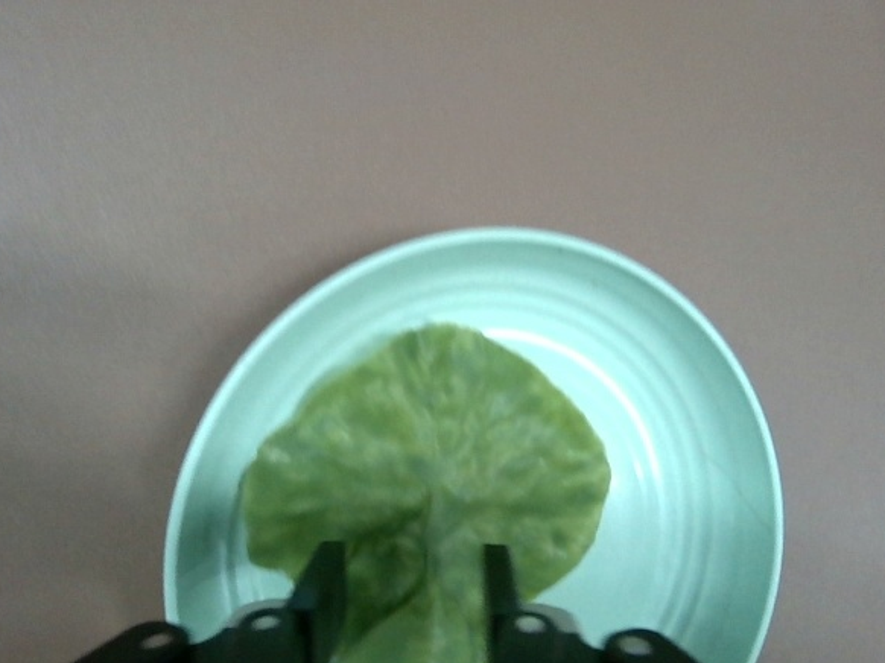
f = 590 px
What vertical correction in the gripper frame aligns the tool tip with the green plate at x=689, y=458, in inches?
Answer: 1.1 in up.
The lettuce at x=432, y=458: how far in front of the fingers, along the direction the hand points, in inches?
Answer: About 0.8 in.
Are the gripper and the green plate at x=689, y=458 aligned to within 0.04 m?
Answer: No.
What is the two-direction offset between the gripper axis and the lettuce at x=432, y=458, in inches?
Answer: 0.2 in right, 1.3 in up.
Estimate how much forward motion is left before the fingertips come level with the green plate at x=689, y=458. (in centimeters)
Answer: About 5.0 cm.
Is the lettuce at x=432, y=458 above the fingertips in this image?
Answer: Yes.
